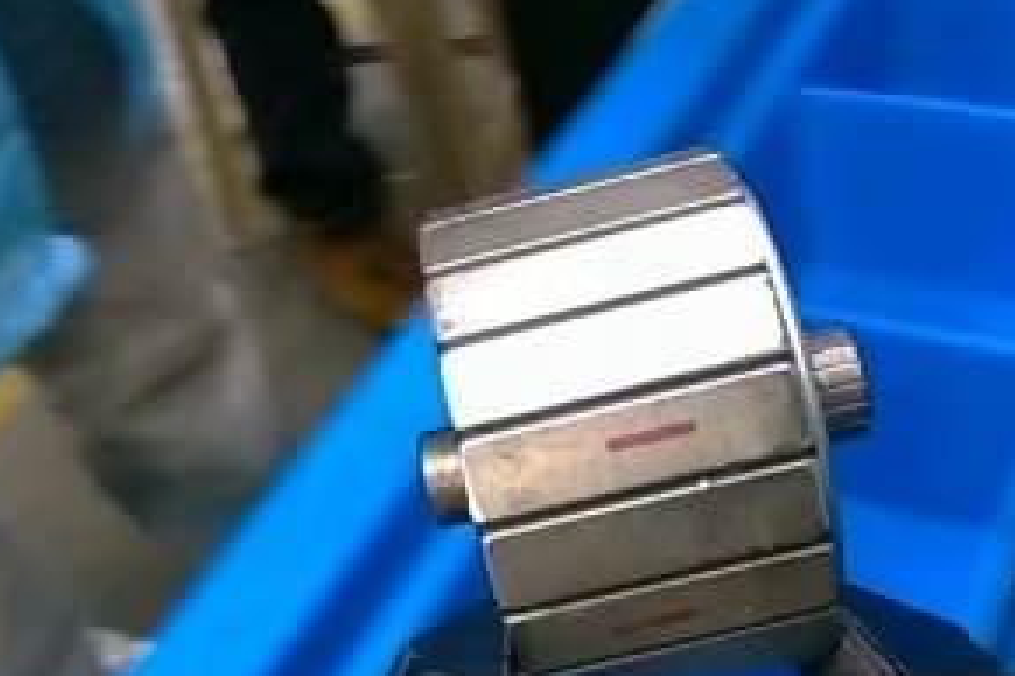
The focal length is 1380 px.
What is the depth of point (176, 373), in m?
0.865
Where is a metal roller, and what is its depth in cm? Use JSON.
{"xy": [642, 397], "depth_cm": 8.8}
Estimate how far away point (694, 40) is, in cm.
19.8
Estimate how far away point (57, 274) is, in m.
0.684
